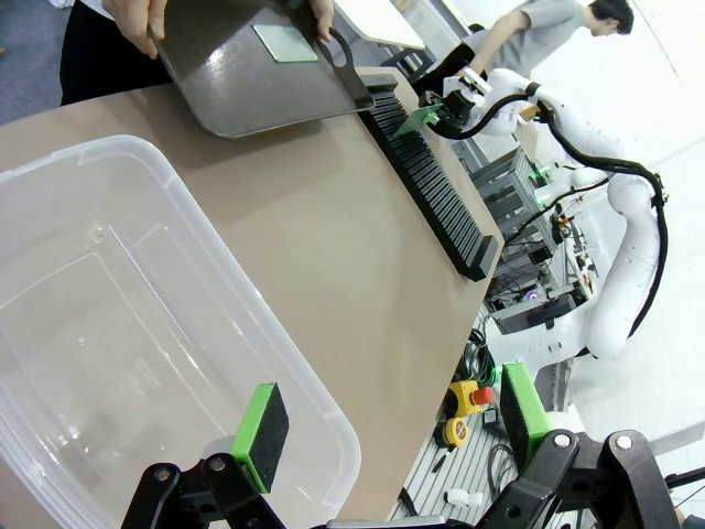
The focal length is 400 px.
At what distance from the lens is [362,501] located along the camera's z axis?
41.4 cm

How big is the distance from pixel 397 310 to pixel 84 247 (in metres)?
0.45

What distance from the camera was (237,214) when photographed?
1.490ft

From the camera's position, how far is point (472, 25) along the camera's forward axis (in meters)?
2.90

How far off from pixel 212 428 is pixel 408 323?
0.37 meters

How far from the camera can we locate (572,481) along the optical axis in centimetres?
8.4

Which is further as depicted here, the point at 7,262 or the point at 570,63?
the point at 570,63

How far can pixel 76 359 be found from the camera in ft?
0.87

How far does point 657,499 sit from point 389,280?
1.886 feet

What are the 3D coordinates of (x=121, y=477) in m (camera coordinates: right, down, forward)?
(-0.186, 0.167, 0.254)

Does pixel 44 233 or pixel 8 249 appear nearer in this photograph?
pixel 8 249

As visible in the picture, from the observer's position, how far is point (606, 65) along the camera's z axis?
296.6 centimetres

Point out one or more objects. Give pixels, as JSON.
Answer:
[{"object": "clear plastic box", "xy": [132, 330]}]

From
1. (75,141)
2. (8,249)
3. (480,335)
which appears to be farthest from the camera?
(480,335)

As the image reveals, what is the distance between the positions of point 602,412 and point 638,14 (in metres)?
3.96

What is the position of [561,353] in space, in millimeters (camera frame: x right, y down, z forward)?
(525, 208, 896)

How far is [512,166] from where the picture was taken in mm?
2329

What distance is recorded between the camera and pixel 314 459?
0.33 m
